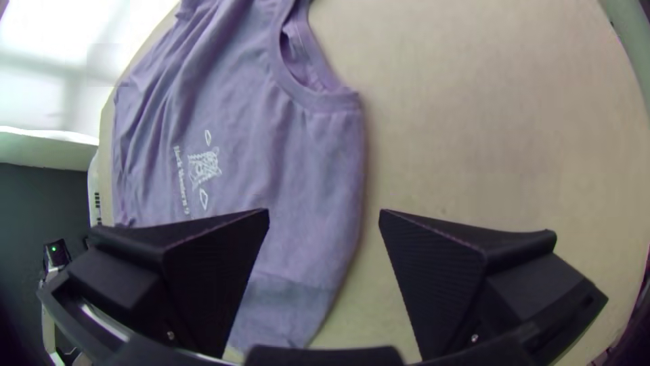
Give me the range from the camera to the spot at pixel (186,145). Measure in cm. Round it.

25 cm

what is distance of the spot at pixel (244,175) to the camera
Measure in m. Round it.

0.21 m

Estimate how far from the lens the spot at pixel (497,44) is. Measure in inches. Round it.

5 in

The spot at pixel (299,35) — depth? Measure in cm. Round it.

20 cm

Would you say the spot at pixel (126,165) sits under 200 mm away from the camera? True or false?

false

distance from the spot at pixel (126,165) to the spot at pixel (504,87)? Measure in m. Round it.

0.59 m

